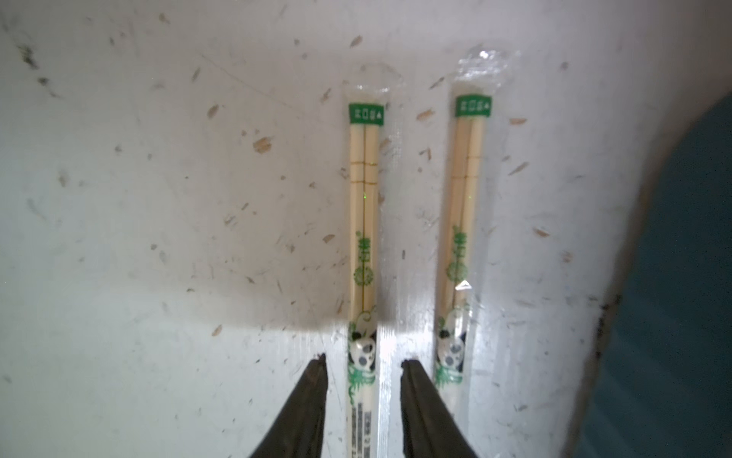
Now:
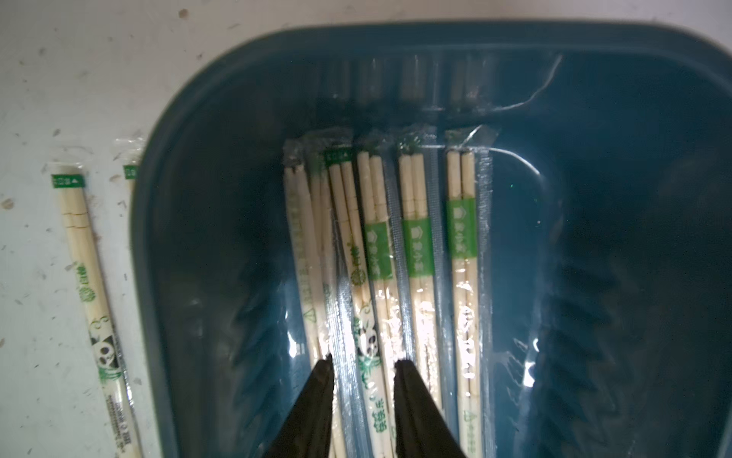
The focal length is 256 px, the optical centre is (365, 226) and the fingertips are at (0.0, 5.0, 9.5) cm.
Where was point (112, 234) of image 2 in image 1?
[400, 196]
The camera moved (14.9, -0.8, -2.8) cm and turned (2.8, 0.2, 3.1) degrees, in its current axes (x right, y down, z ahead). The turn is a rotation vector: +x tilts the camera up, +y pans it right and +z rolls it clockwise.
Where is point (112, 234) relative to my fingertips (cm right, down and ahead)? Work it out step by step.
Match in image 1: (400, 196)
Lens distortion: small
Without the rotation = (400, 196) rotated by (-2.8, -0.2, -3.1) degrees = (398, 207)
Disparity in x = 398 − 112 = 286 px
Pixels from centre = 398 − 365 = 33 px
Depth = (focal length × move right − pixels from centre × move ahead) ÷ disparity = (256 × 14.9 − 33 × (-2.8)) ÷ 286 = (3814.4 − (-92.4)) ÷ 286 = 3906.8 ÷ 286 = 13.7 cm
Right of the camera = (x − centre x) × depth ÷ focal length = (112 − 365) × 13.7 ÷ 256 = -13.5 cm
Down from the camera = (y − centre y) × depth ÷ focal length = (234 − 226) × 13.7 ÷ 256 = 0.4 cm
Offset = (right, down, depth) − fingertips = (-13.5, 0.4, 13.7) − (0.0, 5.0, 9.5) = (-13.5, -4.6, 4.2) cm
Between the fingers? no
